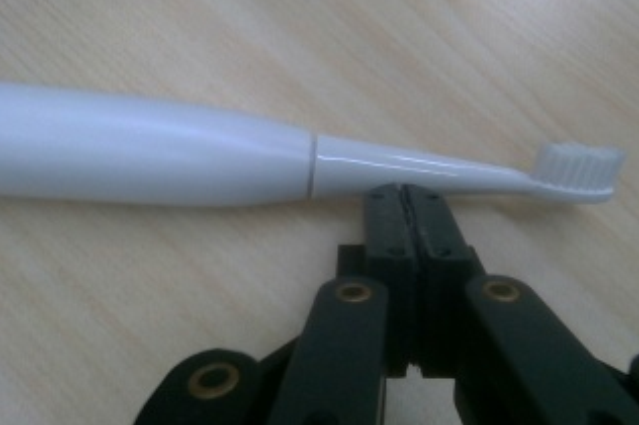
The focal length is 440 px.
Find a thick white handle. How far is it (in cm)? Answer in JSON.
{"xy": [27, 140], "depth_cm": 9.4}
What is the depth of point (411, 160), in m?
0.095
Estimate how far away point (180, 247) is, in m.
0.109
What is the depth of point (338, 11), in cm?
14.1
